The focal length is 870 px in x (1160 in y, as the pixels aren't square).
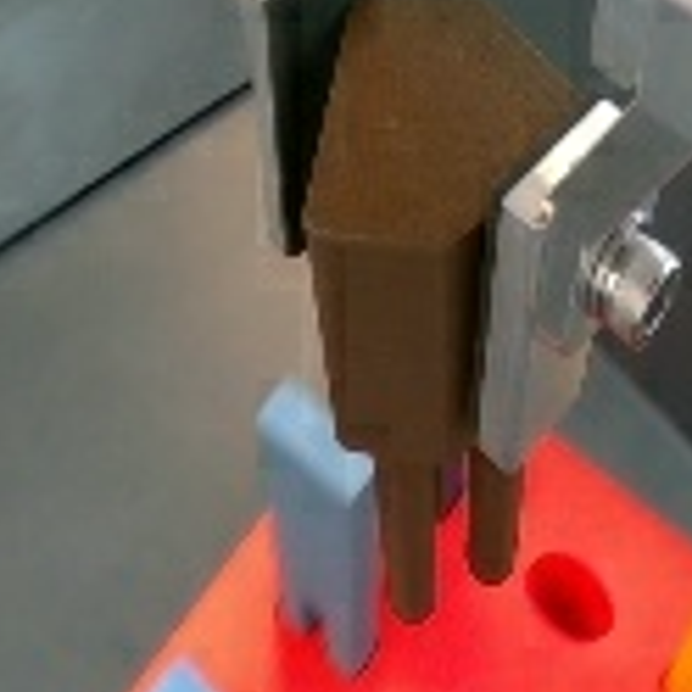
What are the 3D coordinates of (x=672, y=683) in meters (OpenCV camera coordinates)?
(0.129, 0.100, 0.331)

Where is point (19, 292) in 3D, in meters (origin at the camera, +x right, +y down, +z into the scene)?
(-0.188, -0.022, 0.514)

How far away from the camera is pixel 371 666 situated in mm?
344

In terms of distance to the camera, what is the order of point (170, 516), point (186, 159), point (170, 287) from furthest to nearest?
point (186, 159) → point (170, 287) → point (170, 516)

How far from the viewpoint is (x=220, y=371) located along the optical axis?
48.3 cm

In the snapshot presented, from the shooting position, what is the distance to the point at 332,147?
0.416 ft

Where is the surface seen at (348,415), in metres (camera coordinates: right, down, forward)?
(0.001, 0.008, 0.134)

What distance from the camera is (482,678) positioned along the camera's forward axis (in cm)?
34.1

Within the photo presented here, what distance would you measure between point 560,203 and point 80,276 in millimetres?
449

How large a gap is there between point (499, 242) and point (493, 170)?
0.01 meters

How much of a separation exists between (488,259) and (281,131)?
45 millimetres

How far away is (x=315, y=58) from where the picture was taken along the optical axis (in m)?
0.15

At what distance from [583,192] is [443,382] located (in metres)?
0.03

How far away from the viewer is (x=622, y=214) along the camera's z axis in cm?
10.9

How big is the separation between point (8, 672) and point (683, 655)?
0.976 ft

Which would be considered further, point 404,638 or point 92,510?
point 92,510

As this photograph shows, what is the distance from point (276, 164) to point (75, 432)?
34.6 centimetres

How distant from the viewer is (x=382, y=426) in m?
0.13

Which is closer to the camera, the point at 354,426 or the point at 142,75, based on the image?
the point at 354,426

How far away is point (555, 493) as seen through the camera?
0.38 meters

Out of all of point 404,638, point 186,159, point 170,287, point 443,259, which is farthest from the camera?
point 186,159

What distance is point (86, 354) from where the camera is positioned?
1.608ft

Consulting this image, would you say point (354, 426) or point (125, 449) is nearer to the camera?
point (354, 426)
